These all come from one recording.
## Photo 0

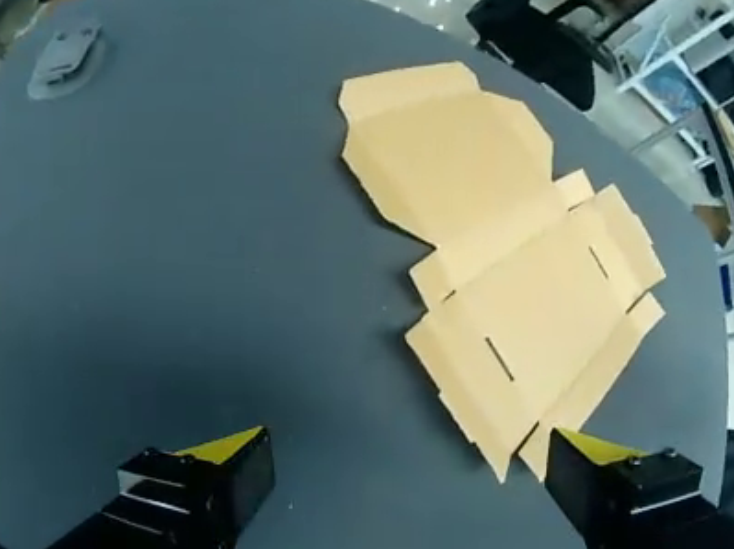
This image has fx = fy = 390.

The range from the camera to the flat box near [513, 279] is 33.9 cm.
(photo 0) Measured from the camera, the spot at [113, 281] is 22.9 cm away.
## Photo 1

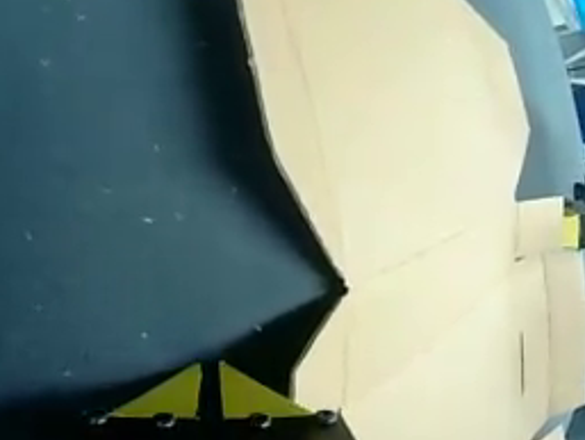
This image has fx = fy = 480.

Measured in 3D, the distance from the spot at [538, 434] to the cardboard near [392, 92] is 30.2 cm.
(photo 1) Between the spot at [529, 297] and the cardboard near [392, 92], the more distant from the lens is the spot at [529, 297].
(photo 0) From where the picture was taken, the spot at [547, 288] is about 35.0 cm away.
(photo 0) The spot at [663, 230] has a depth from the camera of 48.5 cm.
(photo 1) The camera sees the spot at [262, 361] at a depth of 11.8 cm.
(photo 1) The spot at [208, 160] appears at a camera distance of 11.1 cm.
